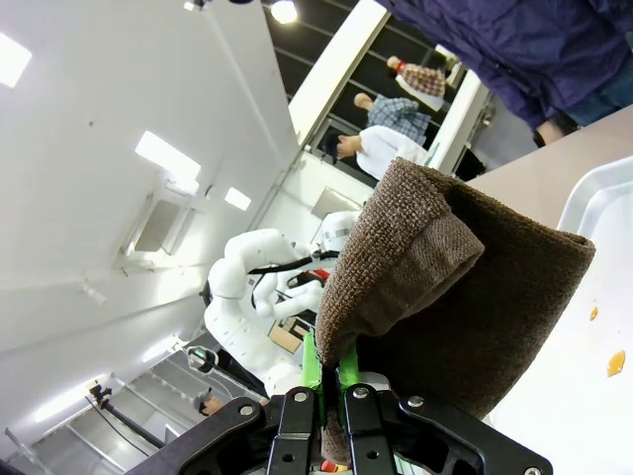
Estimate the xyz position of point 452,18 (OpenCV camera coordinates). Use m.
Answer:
(0.252, -0.419, 0.545)

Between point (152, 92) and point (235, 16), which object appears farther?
point (235, 16)

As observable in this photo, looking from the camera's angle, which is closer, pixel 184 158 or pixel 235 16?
pixel 235 16

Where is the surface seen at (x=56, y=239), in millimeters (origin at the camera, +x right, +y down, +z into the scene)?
(-1621, -34, 1863)

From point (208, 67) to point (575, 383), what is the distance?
2.941m

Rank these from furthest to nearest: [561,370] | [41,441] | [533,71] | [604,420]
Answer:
1. [41,441]
2. [533,71]
3. [561,370]
4. [604,420]

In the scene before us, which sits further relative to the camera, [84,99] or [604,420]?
[84,99]

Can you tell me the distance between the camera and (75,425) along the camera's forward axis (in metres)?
2.439

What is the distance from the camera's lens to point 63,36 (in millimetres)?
1187

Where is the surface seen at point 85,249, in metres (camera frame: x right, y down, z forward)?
(-1.624, 0.032, 2.200)

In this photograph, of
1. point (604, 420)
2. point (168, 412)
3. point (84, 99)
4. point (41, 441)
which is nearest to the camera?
point (604, 420)

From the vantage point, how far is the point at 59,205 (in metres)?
1.771

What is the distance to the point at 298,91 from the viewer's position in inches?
202.90

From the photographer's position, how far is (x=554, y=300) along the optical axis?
0.383 ft

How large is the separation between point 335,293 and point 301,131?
549.4 cm

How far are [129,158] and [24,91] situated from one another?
108.8 centimetres

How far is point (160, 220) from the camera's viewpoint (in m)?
3.055

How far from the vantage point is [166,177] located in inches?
111.07

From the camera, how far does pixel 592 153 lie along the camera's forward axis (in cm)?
41.4

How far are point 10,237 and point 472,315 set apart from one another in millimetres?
2166

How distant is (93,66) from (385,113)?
9.407 ft

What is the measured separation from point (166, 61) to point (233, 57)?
88.0 centimetres

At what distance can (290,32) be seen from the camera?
16.205ft
